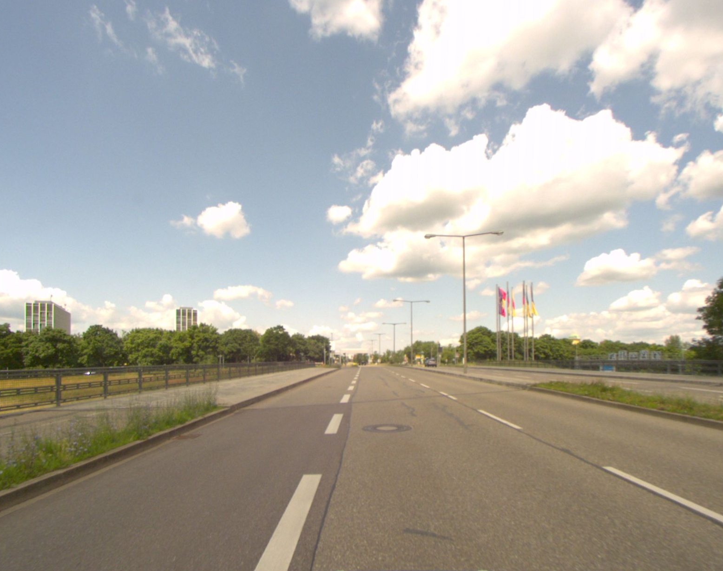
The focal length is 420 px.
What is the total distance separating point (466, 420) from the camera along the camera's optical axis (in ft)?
32.6

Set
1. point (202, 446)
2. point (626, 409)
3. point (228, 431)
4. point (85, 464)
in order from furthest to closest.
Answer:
point (626, 409) > point (228, 431) > point (202, 446) > point (85, 464)

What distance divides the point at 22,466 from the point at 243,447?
11.2 feet

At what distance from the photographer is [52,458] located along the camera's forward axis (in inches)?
212

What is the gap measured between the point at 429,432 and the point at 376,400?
6.58 metres

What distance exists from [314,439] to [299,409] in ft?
16.7

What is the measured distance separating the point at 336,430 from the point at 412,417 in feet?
8.61

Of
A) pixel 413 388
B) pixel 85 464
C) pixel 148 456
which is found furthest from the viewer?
pixel 413 388

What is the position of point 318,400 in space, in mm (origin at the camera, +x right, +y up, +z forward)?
(-1691, -4443, 15788)

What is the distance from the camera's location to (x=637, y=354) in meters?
72.7

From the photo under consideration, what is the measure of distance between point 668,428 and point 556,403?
4485 millimetres

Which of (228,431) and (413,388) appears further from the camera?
(413,388)

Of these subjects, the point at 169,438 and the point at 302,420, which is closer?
the point at 169,438

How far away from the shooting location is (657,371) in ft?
113

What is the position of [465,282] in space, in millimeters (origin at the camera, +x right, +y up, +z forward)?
(7432, 79, 31728)

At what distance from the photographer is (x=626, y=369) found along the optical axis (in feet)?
125

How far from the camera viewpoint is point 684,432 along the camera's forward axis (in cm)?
806

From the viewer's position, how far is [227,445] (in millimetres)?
7735

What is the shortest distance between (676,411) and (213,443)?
1003 cm

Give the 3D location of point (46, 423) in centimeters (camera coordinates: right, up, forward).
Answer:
(-723, -311, 889)

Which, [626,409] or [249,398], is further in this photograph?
[249,398]

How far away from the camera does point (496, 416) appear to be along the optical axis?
10.5 m

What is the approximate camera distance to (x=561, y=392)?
14.3 m
